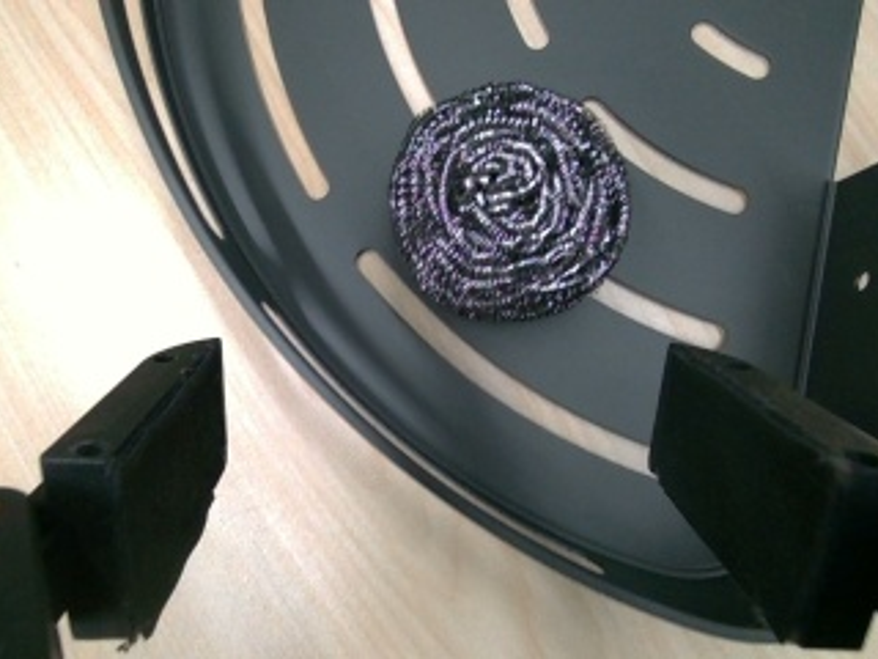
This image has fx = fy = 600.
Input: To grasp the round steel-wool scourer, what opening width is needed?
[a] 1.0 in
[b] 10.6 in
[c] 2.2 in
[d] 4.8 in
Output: [c] 2.2 in
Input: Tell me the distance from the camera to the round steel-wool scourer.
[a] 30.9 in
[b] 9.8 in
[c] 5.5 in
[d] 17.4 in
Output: [c] 5.5 in
